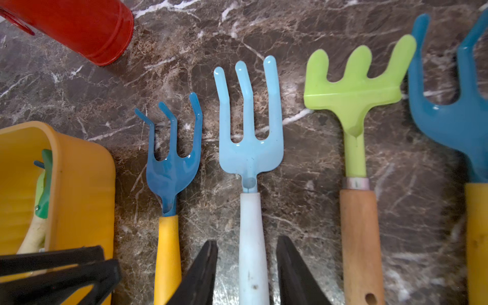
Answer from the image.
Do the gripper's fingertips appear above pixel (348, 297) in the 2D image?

Yes.

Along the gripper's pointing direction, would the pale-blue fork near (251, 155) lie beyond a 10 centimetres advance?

no

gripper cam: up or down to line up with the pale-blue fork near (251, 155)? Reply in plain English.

Up in the wrist-cam view.

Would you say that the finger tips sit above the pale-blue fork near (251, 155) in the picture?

No.

